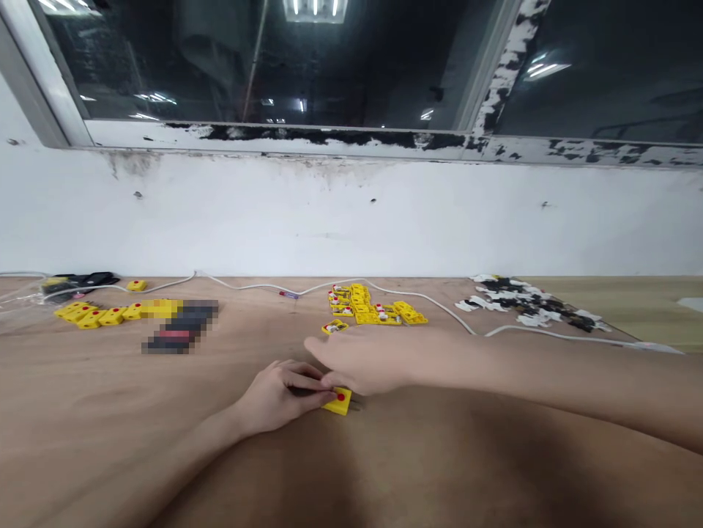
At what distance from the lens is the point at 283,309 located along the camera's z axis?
1.735ft

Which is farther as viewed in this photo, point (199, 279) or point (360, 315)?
point (199, 279)

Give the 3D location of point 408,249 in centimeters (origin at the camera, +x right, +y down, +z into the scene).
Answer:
(16.3, -5.7, 73.6)

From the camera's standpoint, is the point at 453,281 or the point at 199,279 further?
the point at 453,281

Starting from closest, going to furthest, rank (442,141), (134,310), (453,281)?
(134,310) → (442,141) → (453,281)

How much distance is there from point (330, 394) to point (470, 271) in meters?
0.694

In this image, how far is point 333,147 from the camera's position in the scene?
543 mm

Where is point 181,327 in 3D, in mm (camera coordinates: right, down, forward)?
(-331, 165, 403)

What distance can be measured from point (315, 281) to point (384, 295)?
214 millimetres

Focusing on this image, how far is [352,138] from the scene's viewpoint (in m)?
0.542

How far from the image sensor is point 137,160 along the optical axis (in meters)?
0.435

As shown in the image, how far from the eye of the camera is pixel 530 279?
90.1cm

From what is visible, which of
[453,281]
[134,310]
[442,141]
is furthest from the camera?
[453,281]

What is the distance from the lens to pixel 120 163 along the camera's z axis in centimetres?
43.1

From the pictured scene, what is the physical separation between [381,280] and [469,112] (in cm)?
57.2

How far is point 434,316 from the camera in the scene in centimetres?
58.0

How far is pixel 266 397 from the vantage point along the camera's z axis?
10.80 inches

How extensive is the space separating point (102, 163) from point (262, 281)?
0.512 meters

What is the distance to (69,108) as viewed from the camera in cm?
38.4

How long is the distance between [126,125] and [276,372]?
70.9 cm

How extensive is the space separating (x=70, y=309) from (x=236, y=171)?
0.555m

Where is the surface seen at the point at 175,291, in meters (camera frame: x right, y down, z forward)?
(-0.478, 0.098, 0.557)
